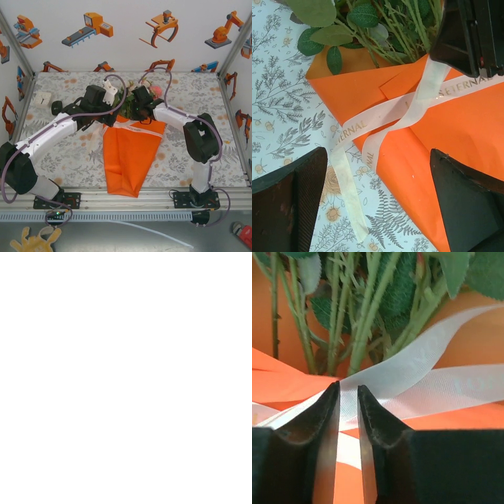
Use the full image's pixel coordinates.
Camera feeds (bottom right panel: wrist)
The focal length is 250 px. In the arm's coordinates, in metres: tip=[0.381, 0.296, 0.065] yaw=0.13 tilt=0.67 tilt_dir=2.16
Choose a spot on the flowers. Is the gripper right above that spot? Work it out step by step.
Flowers: pixel (362, 301)
Where the gripper would land: (348, 389)
Gap right in the image ≈ 0.004 m
Gap up in the image ≈ 0.050 m
Image right, in the arm's axes = (cos(yaw), sin(yaw)) = (cos(0.13), sin(0.13)) = (0.992, 0.130)
Image up, in the arm's axes = (-sin(yaw), cos(yaw)) = (-0.130, 0.992)
Move = gap right × image right + gap up × image up = 0.004 × (0.992, 0.130) + 0.050 × (-0.130, 0.992) = (-0.003, 0.050) m
Target = tip + move = (0.381, 0.296) + (-0.003, 0.050) = (0.378, 0.346) m
Distance to move = √((-0.003)² + 0.050²) = 0.050 m
Lined up (within 0.02 m)? 0.050 ≥ 0.02, so no
